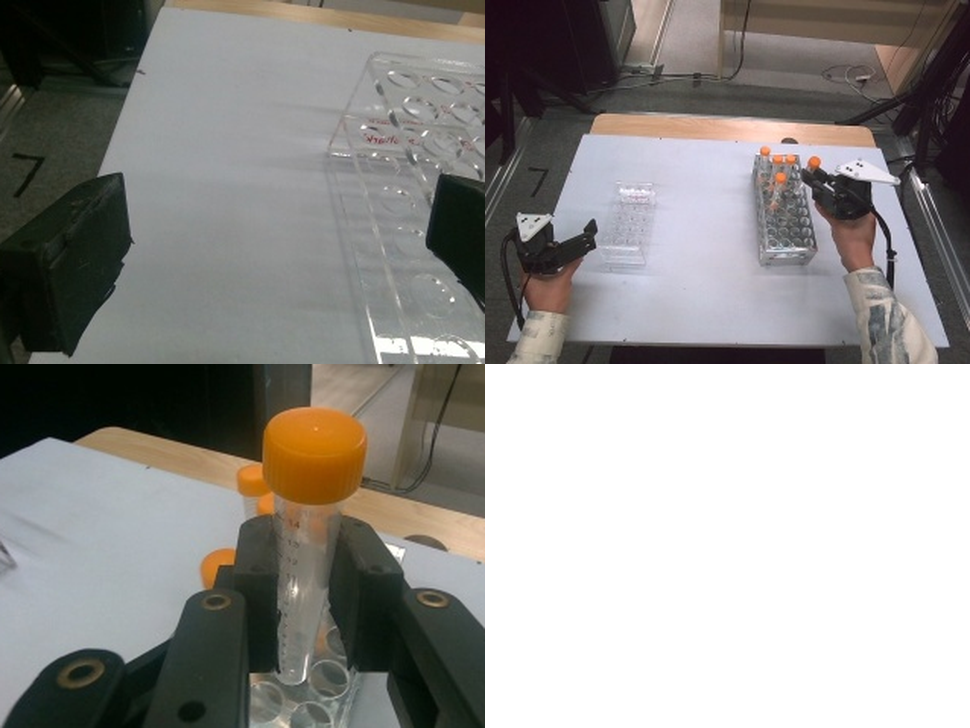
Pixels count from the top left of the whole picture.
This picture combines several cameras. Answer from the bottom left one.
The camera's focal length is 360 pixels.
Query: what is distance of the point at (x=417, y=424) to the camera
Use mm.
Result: 1387 millimetres
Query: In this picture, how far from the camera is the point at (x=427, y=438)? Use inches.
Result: 59.4 inches
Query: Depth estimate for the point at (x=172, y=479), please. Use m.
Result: 0.460 metres
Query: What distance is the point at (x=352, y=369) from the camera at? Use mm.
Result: 2925 millimetres
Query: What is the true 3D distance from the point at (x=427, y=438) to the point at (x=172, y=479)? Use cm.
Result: 143.2 centimetres
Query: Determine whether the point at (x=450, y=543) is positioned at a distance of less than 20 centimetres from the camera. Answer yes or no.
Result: No
